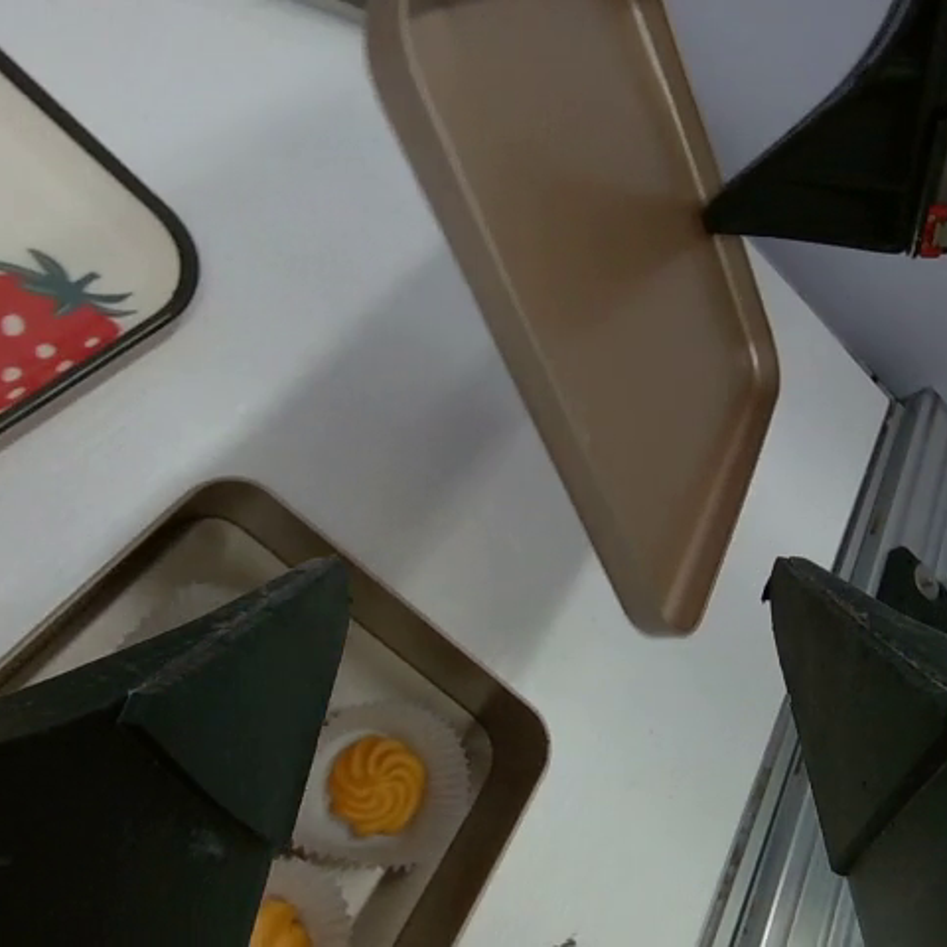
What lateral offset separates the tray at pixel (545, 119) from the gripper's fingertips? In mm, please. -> 6 left
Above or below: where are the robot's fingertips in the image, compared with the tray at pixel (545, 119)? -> below
